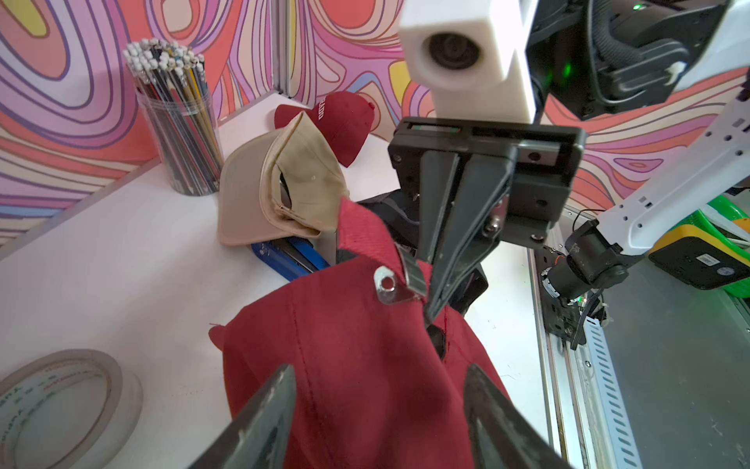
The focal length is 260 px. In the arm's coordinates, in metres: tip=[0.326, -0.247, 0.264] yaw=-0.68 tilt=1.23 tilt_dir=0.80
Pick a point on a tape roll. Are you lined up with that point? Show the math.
Tape roll: pixel (71, 378)
Where the gripper would land, going straight down: (317, 453)
Offset right in the picture ≈ -0.243 m
Offset up in the picture ≈ 0.048 m
Picture right, in the arm's axes = (cos(yaw), sin(yaw)) = (cos(-0.68), sin(-0.68)) = (0.778, -0.629)
Picture up, in the arm's axes = (-sin(yaw), cos(yaw)) = (0.629, 0.778)
Move = offset right × picture right + offset up × picture up = -0.243 × (0.778, -0.629) + 0.048 × (0.629, 0.778) = (-0.159, 0.190) m
Target = tip + move = (0.326, -0.247) + (-0.159, 0.190) = (0.167, -0.057) m
Length of the move = √((-0.159)² + 0.190²) = 0.248 m
Lined up (within 0.02 m)? 0.248 ≥ 0.02, so no
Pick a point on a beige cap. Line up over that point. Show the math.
Beige cap: pixel (293, 152)
Where the gripper would land, going straight down: (317, 453)
Offset right in the picture ≈ -0.101 m
Offset up in the picture ≈ 0.353 m
Picture right, in the arm's axes = (cos(yaw), sin(yaw)) = (cos(-0.68), sin(-0.68)) = (0.778, -0.629)
Picture up, in the arm's axes = (-sin(yaw), cos(yaw)) = (0.629, 0.778)
Move = offset right × picture right + offset up × picture up = -0.101 × (0.778, -0.629) + 0.353 × (0.629, 0.778) = (0.143, 0.338) m
Target = tip + move = (0.326, -0.247) + (0.143, 0.338) = (0.469, 0.091) m
Length of the move = √(0.143² + 0.338²) = 0.367 m
Lined up before the move (within 0.02 m)? 0.367 ≥ 0.02, so no
